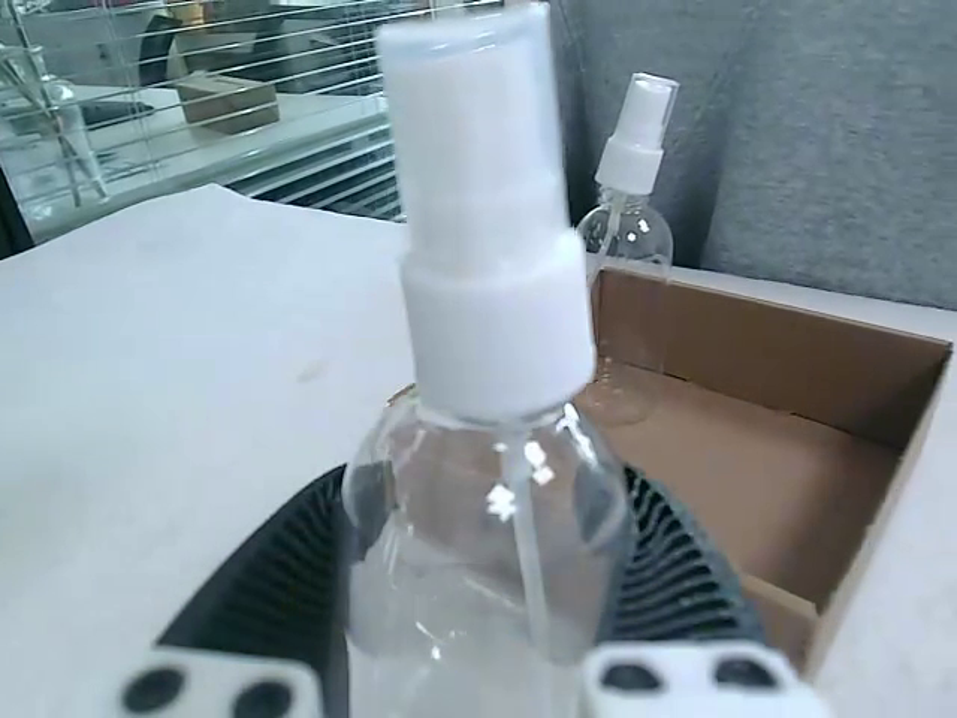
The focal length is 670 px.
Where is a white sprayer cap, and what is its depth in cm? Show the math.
Location: (630, 163)
Edge pixels: (617, 126), (661, 140)
Size in pixels = sqrt((661 - 617)^2 + (140 - 126)^2) = 46 px
Physical size ≈ 1.8 cm
Depth = focal length * physical size / size in pixels = 670 * 1.8 / 46 = 26.2 cm
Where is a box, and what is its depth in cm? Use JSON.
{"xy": [785, 425], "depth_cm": 32.3}
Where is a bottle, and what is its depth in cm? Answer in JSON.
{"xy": [486, 534], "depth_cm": 9.9}
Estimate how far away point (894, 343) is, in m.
0.278
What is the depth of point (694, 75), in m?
0.454
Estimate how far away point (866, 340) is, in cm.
28.3
